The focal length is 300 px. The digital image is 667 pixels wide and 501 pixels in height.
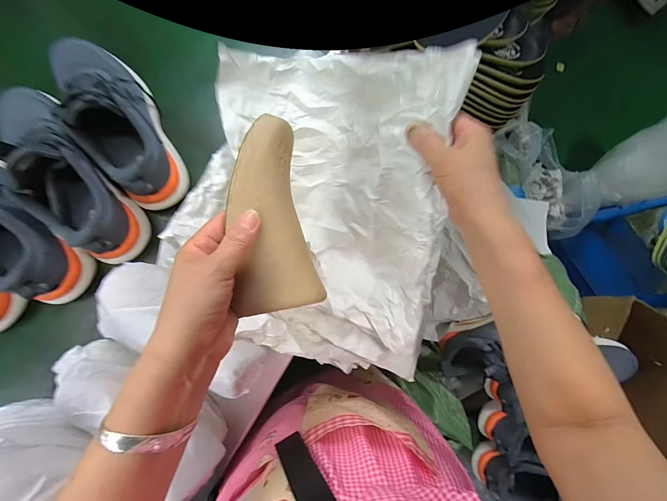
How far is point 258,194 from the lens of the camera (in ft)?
0.847

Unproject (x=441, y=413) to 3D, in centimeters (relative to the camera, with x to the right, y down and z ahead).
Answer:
(23.9, 36.0, 66.7)

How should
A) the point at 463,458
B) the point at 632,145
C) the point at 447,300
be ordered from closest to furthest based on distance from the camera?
the point at 447,300 < the point at 463,458 < the point at 632,145

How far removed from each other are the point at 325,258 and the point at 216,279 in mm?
248

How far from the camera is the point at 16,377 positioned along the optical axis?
0.476 m

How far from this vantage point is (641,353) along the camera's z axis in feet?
3.117

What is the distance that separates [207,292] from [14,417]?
396mm

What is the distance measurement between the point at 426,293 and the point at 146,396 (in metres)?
0.380

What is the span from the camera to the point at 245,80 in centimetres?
39.2

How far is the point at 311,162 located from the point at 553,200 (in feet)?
3.479

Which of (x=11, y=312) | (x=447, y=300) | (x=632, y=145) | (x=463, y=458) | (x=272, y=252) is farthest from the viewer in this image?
(x=632, y=145)

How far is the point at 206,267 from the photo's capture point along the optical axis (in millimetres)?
219

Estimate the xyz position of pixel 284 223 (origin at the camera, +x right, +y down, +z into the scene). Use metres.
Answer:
(-0.042, -0.024, 0.263)

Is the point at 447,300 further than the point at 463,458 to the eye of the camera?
No

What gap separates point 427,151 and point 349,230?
0.565 feet

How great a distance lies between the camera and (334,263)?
1.464ft

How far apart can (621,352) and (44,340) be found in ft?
3.512

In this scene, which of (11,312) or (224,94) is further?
(11,312)

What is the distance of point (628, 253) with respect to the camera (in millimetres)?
1144

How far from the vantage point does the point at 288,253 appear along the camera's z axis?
26.1 cm

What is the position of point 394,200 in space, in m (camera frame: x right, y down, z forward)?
(0.070, -0.057, 0.347)

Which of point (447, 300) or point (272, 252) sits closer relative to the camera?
point (272, 252)

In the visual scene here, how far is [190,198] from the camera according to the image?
0.397 metres
